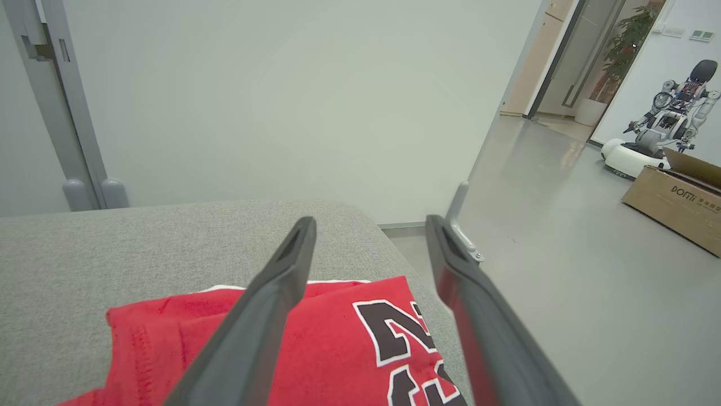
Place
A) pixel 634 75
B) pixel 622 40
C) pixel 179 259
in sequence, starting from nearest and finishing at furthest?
pixel 179 259 < pixel 634 75 < pixel 622 40

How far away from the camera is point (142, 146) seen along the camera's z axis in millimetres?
579

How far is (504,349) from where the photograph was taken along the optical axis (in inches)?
2.41

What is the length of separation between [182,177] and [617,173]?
344.8 cm

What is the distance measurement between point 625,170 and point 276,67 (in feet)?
10.253

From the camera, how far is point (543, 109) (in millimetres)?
4243

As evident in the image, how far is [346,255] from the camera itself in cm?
34.0

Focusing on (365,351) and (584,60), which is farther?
(584,60)

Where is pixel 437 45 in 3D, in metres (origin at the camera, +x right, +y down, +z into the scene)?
(0.203, -0.394, 0.699)

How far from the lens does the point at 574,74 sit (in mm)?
4087

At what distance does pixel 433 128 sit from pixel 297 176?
424 mm

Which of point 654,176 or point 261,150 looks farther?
point 654,176

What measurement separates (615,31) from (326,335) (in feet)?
19.207

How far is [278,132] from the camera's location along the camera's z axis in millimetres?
672

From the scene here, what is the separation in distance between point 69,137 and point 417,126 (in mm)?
796

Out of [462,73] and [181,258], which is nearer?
[181,258]

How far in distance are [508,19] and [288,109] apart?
0.635 m

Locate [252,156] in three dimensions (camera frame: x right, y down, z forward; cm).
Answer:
(-25.7, -10.8, 67.8)

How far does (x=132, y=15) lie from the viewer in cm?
46.4

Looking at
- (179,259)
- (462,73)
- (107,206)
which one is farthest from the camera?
(462,73)

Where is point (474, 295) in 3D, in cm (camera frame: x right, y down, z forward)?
(3.2, 2.6, 7.5)

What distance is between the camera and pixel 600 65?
407.3 cm

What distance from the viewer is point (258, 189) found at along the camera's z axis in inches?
28.78
